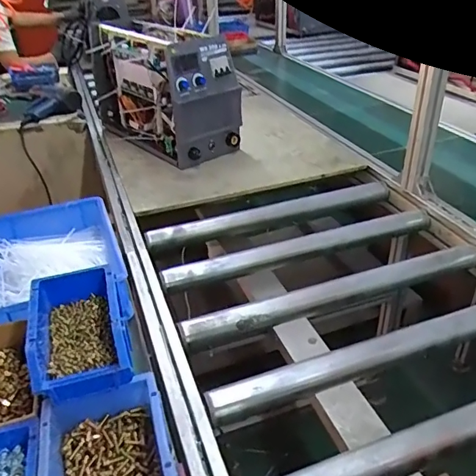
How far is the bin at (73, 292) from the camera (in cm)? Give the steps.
Opposite edges: (62, 274), (86, 394)
True span ≈ 14.5 cm
Span in pixels = √((86 - 62)² + (394 - 274)²) = 122 px
Focal length ≈ 470 px
Depth = focal length × true span / span in pixels = 470 × 14.5 / 122 = 55.9 cm
